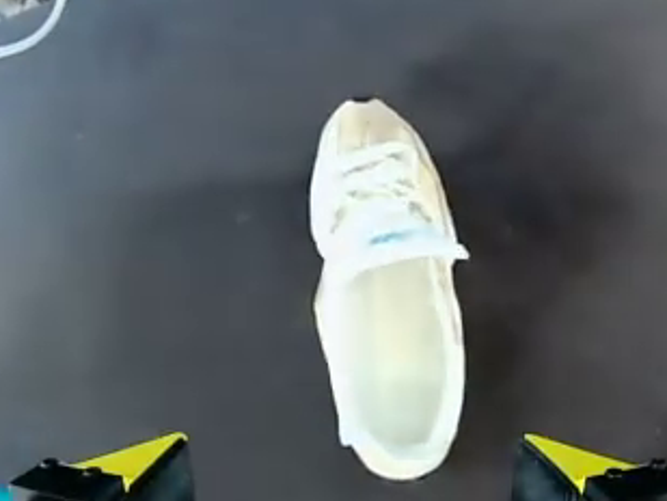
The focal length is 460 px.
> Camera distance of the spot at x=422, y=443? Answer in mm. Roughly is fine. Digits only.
255
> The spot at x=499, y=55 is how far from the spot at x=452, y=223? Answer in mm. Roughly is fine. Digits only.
191
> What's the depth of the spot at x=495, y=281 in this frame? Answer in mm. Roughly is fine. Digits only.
370
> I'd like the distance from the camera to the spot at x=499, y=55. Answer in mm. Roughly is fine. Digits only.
414
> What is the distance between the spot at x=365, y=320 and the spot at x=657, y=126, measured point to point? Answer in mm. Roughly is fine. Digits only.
382
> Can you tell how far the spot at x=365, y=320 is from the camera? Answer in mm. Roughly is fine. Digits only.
290
